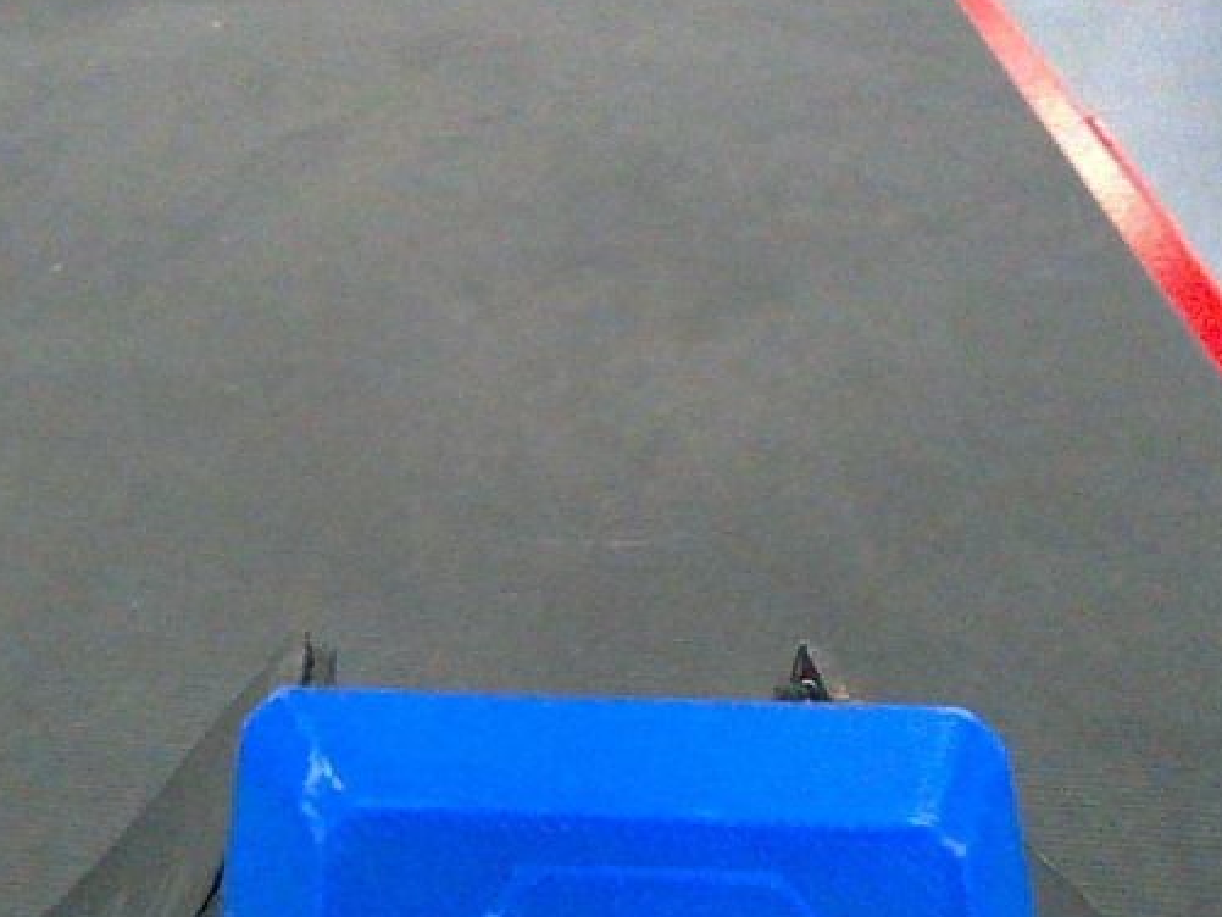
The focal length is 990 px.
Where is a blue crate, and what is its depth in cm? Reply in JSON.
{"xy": [435, 837], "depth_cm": 5.6}
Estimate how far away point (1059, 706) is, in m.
0.329
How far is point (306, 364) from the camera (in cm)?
50.3
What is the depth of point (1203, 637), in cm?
34.4
